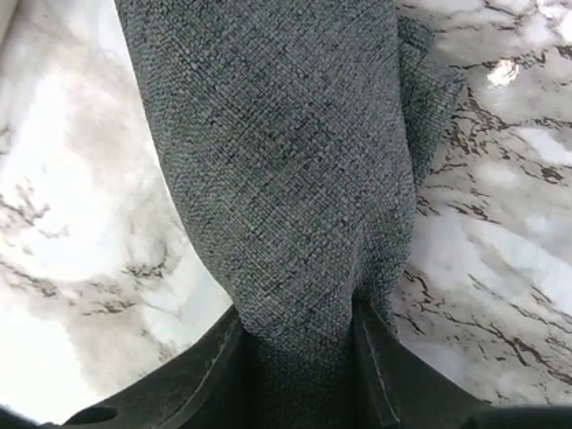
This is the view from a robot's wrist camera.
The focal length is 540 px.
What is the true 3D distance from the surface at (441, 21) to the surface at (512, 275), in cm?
About 6.6 centimeters
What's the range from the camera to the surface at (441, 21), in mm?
About 133 millimeters
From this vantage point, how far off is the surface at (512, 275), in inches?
About 5.2 inches
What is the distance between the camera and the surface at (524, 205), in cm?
About 12.9 centimeters
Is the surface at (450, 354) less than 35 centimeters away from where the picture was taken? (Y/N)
Y
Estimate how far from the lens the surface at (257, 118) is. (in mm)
About 109 millimeters
